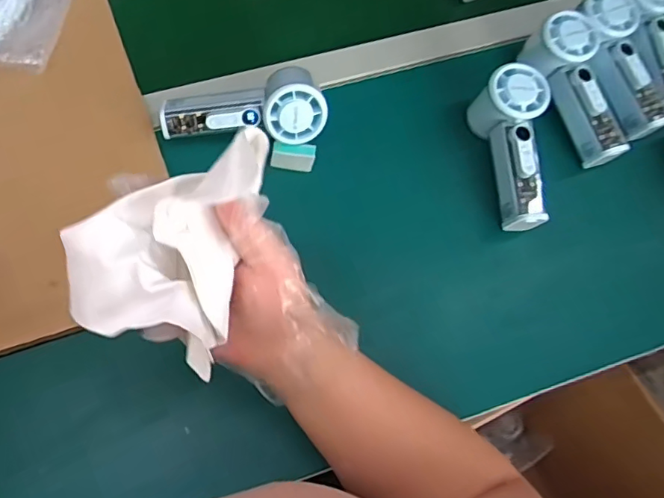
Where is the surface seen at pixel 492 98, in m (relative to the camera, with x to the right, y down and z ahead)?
(0.145, -0.142, 0.537)

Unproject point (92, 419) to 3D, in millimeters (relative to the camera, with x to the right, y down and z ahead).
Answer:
(-276, 197, 577)

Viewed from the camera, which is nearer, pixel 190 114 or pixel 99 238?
pixel 99 238

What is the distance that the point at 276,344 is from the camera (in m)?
0.32

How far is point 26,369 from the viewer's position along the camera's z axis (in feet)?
1.81

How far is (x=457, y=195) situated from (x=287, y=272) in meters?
0.40

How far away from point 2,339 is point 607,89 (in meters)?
0.62

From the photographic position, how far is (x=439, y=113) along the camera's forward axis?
0.62 meters

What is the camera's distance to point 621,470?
39.43 inches

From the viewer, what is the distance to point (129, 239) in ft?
0.88

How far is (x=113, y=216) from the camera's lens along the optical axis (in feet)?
0.87

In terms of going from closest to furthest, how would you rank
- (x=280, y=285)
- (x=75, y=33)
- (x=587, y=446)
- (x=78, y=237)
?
(x=78, y=237)
(x=280, y=285)
(x=75, y=33)
(x=587, y=446)

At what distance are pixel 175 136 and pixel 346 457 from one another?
320 mm

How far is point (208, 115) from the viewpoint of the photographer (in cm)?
48.6

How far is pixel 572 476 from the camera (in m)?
1.11

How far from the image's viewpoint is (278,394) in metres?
0.37

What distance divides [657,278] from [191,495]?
56.2 centimetres

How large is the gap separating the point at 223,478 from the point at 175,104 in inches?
16.53

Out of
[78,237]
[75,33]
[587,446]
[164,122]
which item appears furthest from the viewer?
[587,446]

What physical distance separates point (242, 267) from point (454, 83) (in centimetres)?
37.4

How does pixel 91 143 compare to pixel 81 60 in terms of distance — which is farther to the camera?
pixel 81 60

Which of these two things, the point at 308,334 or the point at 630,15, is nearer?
the point at 308,334

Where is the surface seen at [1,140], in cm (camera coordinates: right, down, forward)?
(-31.7, -10.4, 46.8)
